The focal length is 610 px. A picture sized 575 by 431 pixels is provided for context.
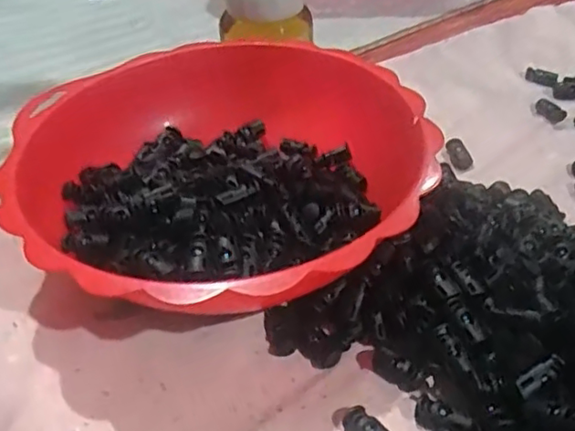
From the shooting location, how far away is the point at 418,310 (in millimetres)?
314

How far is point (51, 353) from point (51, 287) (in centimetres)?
4.9

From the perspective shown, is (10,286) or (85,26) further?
(85,26)

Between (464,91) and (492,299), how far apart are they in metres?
0.26

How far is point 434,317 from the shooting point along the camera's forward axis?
30.8 cm

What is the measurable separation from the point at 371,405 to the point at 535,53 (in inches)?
15.33

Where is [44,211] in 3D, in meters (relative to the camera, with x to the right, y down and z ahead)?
(-0.145, -0.003, 0.375)

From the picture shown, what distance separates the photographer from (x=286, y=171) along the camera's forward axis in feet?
1.28

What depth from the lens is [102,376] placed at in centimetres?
32.5

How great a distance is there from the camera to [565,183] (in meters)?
0.42

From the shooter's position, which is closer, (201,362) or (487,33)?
(201,362)

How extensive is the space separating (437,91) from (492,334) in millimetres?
276

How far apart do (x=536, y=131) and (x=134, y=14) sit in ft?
1.41

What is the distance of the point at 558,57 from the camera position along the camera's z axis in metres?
0.54

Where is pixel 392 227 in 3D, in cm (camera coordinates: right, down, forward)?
(5.1, 0.6, 29.7)

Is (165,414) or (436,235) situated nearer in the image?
(165,414)

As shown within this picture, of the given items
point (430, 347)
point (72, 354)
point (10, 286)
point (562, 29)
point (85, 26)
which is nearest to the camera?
point (430, 347)

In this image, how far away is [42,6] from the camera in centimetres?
67.6

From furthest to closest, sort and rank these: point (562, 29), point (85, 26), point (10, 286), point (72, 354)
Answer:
1. point (85, 26)
2. point (562, 29)
3. point (10, 286)
4. point (72, 354)

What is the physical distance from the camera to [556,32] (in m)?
0.57

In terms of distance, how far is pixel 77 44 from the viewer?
0.62 metres

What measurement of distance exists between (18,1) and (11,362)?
1.613ft

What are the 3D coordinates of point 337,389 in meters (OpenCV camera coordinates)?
(0.025, 0.087, 0.308)
